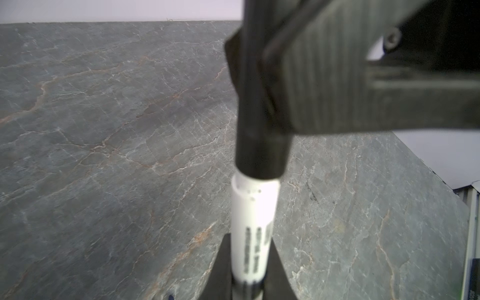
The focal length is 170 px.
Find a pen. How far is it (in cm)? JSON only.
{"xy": [251, 228], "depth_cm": 4.7}
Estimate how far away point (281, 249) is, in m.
0.216
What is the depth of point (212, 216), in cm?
21.0
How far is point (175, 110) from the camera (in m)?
0.271
